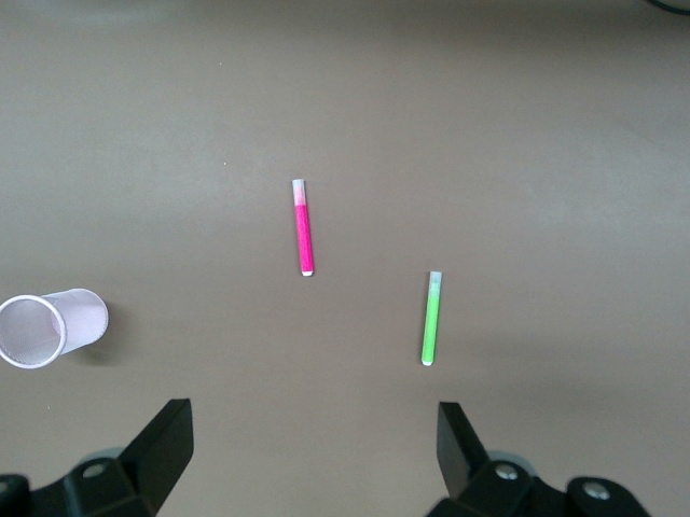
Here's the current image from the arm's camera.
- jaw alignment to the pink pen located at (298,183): 5.3 cm left, then 11.6 cm up.
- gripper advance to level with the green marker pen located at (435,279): 41.4 cm.
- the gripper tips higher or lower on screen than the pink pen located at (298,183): Lower.
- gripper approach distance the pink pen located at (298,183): 42.4 cm.
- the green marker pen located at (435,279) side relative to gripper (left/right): Right.
